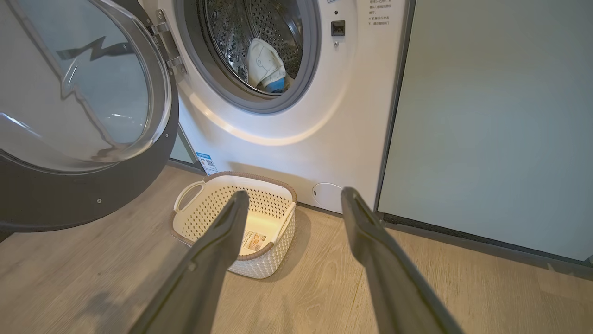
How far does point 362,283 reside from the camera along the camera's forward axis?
0.532 m

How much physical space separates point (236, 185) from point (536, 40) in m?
0.670

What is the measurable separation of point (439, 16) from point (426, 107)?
132 millimetres

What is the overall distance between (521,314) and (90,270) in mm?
1106

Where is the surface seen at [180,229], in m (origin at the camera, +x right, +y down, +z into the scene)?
(-0.288, 0.159, 0.566)

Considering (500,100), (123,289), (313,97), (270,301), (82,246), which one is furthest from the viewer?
(82,246)

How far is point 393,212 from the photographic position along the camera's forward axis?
1.828ft

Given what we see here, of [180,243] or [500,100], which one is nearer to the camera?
[500,100]

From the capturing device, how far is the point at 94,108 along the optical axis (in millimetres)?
445

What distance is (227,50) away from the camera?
0.619 m

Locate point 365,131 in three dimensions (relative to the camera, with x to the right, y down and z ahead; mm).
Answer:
(138, -67, 443)

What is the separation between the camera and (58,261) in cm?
69.1

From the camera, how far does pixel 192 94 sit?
611 millimetres

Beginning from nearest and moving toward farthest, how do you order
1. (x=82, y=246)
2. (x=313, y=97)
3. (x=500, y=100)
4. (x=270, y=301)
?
(x=500, y=100) < (x=313, y=97) < (x=270, y=301) < (x=82, y=246)

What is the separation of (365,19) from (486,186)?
36.4cm

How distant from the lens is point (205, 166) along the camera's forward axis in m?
0.820

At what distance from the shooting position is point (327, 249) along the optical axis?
1.990 ft

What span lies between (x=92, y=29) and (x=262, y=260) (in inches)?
21.58

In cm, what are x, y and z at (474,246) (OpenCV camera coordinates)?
(44.9, 20.0, 55.2)

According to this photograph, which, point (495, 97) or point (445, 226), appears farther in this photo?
point (445, 226)

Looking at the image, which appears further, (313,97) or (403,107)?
(313,97)

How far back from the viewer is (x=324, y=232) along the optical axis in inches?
25.40

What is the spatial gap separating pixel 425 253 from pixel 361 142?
34.5 cm
